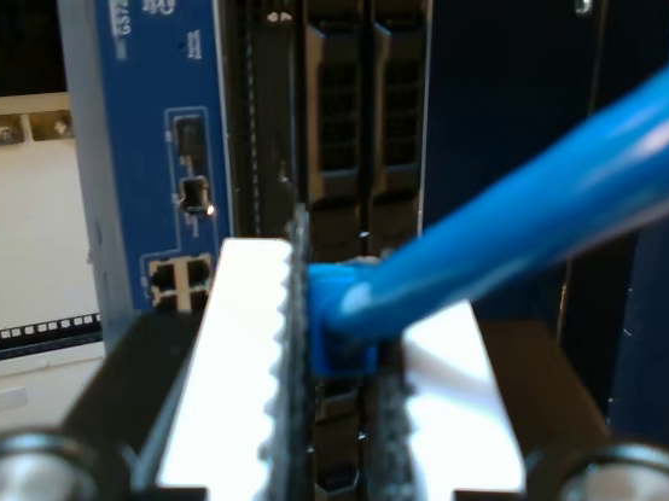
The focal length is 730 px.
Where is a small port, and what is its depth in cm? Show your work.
Position in the image: (193, 187)
Opposite edges: (196, 176), (196, 214)
Apparent size = 214 - 176 = 38 px
Actual size ≈ 1.6 cm
Distance = focal length × actual size / apparent size = 730 × 1.6 / 38 = 30.7 cm
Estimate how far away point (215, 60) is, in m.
0.286
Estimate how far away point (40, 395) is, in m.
2.956
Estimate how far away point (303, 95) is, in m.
0.295
